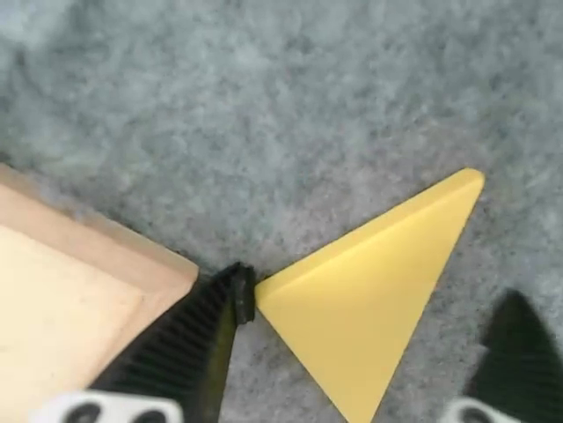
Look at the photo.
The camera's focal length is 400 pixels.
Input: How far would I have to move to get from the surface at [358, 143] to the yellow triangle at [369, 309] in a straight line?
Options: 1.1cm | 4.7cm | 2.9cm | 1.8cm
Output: 4.7cm
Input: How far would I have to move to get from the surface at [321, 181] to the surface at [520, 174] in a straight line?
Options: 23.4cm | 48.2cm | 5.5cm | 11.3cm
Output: 5.5cm
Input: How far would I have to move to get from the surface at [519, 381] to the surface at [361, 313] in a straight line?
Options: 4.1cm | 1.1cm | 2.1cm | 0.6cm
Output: 4.1cm
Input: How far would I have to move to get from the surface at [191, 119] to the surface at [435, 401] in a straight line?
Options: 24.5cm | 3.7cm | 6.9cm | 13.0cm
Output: 13.0cm
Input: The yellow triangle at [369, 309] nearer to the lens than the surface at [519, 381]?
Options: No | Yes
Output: No
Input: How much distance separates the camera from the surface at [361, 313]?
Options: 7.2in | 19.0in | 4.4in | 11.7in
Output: 4.4in
